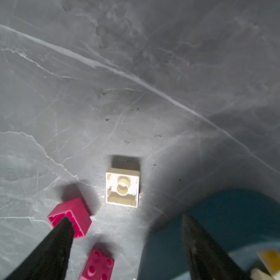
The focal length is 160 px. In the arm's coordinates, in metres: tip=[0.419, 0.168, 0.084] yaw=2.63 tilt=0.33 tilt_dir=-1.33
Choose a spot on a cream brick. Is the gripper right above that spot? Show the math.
Cream brick: pixel (123, 189)
Going straight down, the gripper lands at: (136, 179)
Error right in the picture: about -0.013 m
Error up in the picture: about -0.012 m
Picture right, in the arm's axes = (cos(yaw), sin(yaw)) = (cos(2.63), sin(2.63)) = (-0.872, 0.490)
Picture up, in the arm's axes = (-sin(yaw), cos(yaw)) = (-0.490, -0.872)
Move = error right * picture right + error up * picture up = -0.013 * (-0.872, 0.490) + (-0.012) * (-0.490, -0.872) = (0.017, 0.004) m
Goal = tip + move = (0.419, 0.168) + (0.017, 0.004) = (0.436, 0.172) m
Distance to move = sqrt(0.017^2 + 0.004^2) = 0.017 m
Lined up (within 0.02 m)? 0.017 < 0.02, so yes
